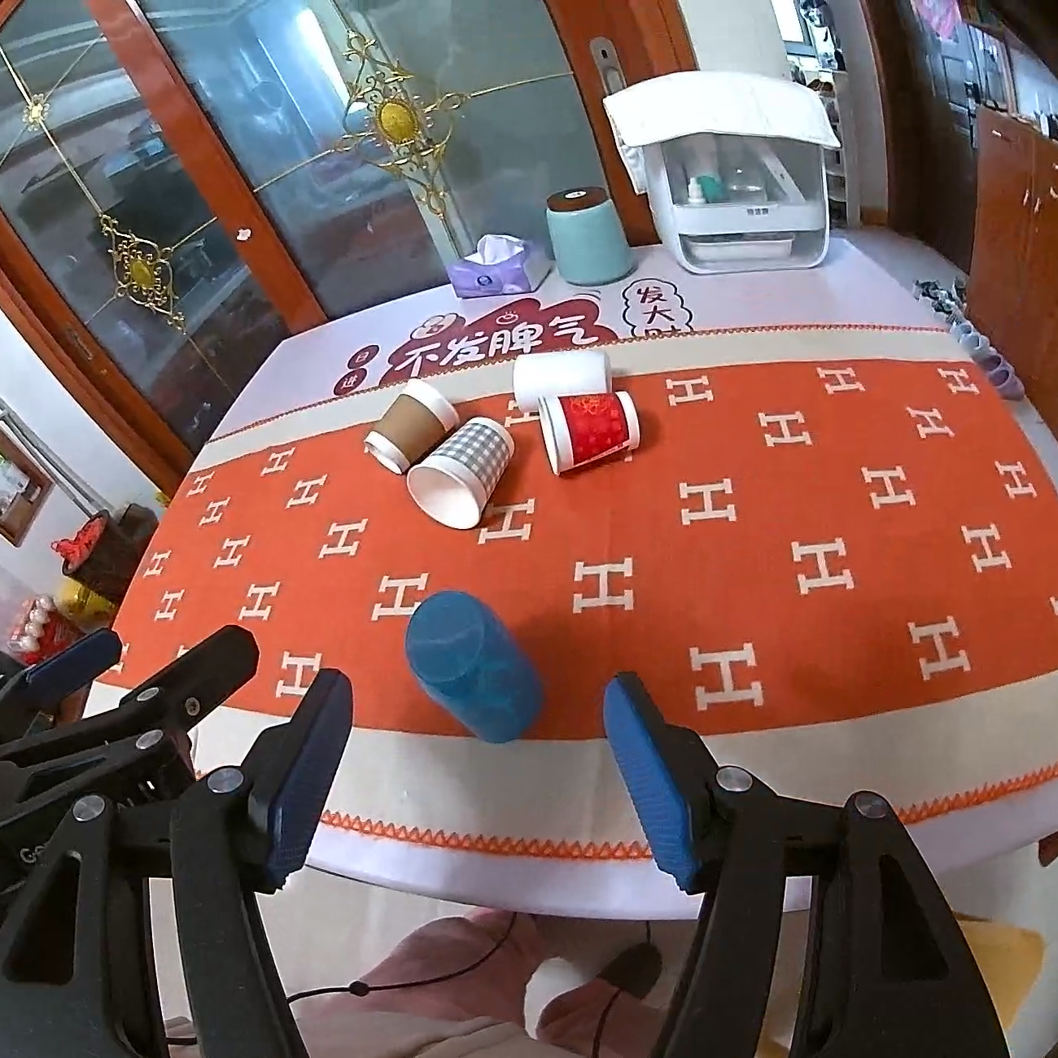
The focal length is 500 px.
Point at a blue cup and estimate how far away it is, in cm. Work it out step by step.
Position in the image: (462, 655)
Opposite edges: (437, 702), (508, 631)
Apparent size = sqrt((508 - 437)**2 + (702 - 631)**2) = 100 px
Physical size ~ 5.8 cm
Distance = focal length * physical size / apparent size = 500 * 5.8 / 100 = 29.0 cm
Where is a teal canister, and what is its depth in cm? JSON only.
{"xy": [588, 240], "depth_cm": 59.8}
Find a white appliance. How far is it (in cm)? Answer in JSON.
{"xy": [733, 174], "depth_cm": 46.2}
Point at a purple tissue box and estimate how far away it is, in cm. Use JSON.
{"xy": [521, 273], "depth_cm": 68.2}
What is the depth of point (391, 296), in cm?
91.3
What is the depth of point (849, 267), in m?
0.509
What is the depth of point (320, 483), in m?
0.585
